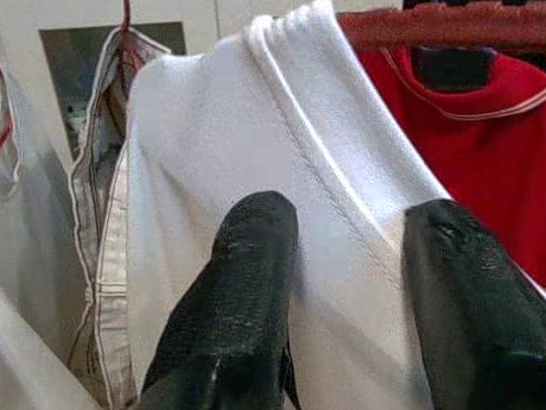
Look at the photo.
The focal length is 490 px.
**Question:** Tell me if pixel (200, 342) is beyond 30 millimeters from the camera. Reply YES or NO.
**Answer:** YES

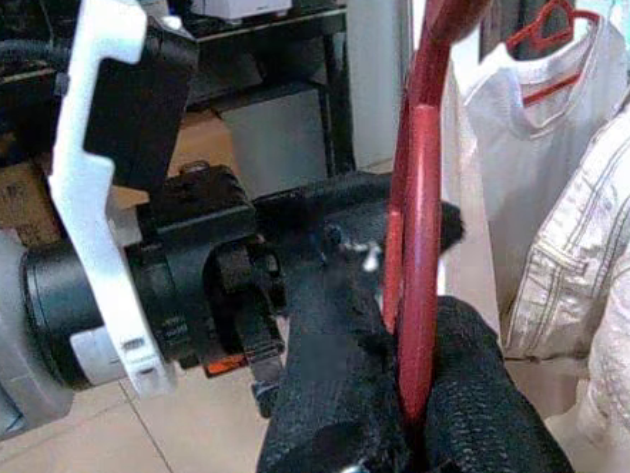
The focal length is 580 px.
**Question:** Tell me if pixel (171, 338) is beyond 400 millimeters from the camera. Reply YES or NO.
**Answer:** NO

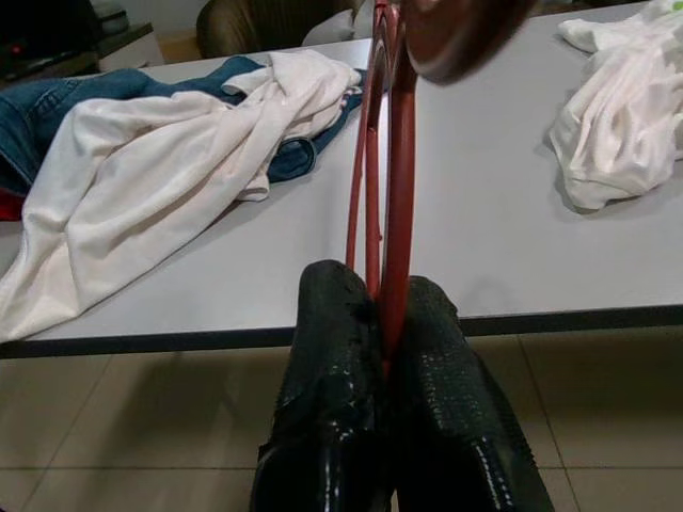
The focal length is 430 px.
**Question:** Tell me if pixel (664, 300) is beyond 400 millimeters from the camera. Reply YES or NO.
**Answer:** NO

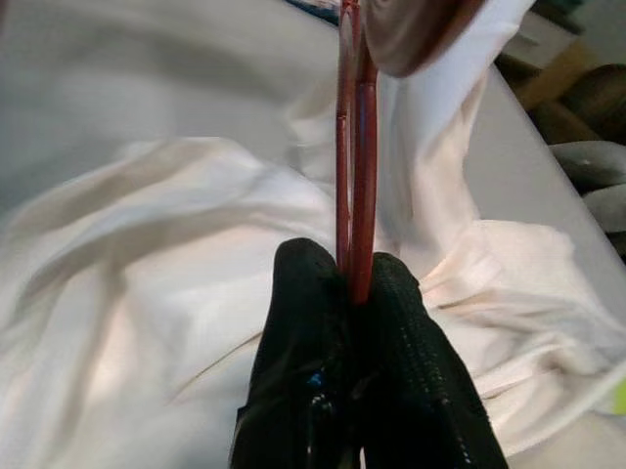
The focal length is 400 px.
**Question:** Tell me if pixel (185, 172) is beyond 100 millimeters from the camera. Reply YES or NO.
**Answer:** YES

